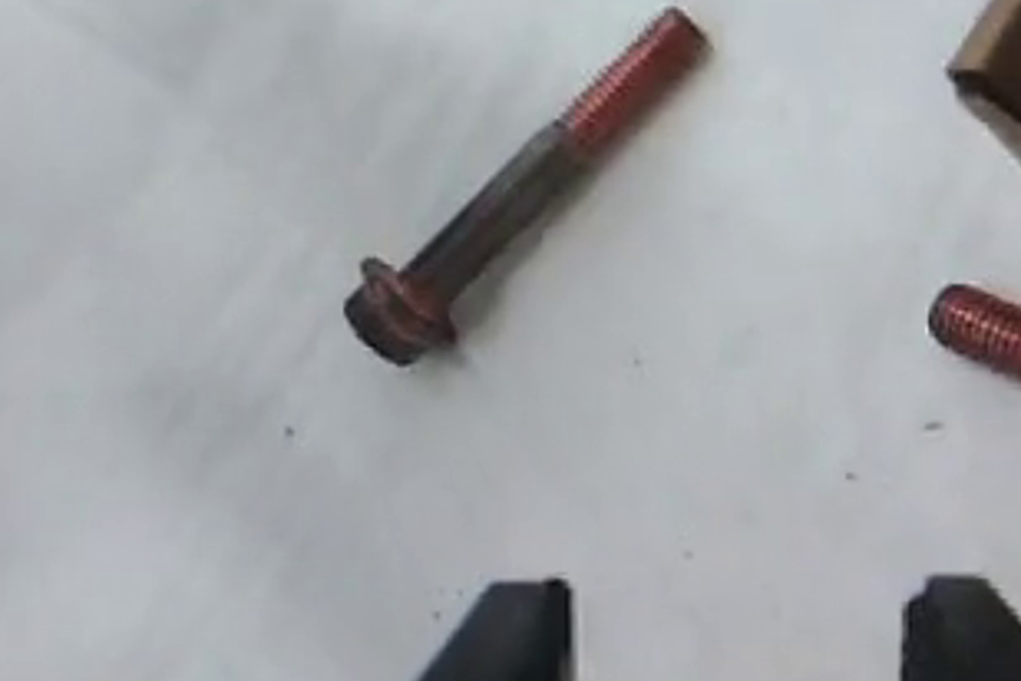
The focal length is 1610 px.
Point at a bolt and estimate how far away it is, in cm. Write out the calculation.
Position in the image: (401, 302)
Edge pixels: (365, 339), (700, 59)
Size in the image = √((700 − 365)² + (339 − 59)²) = 437 px
Physical size ≈ 6.9 cm
Depth = focal length × physical size ÷ size in the image = 1610 × 6.9 ÷ 437 = 25.4 cm
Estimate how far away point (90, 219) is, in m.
0.300
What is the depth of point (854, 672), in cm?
21.4
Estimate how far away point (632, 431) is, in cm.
23.8
